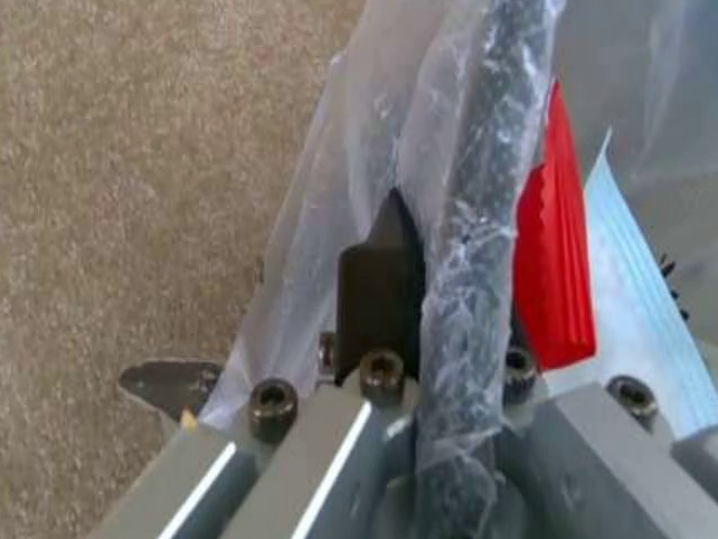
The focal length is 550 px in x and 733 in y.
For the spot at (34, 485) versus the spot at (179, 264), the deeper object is the spot at (179, 264).
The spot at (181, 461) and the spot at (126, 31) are 353 millimeters apart.
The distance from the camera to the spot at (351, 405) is 93 millimeters.
